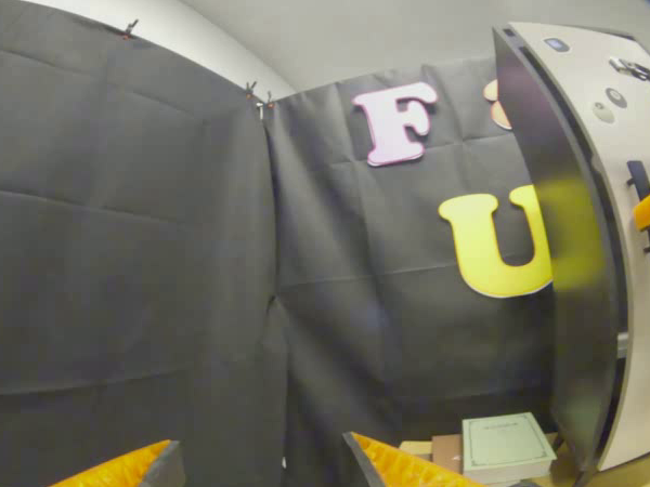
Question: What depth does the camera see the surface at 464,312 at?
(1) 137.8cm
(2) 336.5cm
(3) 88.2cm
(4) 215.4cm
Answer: 3

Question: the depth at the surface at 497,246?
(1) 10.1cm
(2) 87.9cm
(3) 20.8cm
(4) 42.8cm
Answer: 2

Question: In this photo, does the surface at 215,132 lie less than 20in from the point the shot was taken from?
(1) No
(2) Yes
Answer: 1

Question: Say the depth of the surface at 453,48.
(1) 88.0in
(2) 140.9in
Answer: 1

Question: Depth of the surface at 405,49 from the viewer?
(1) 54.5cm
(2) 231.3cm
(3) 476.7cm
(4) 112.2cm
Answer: 2

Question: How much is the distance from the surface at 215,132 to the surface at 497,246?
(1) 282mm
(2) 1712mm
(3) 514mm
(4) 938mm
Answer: 4

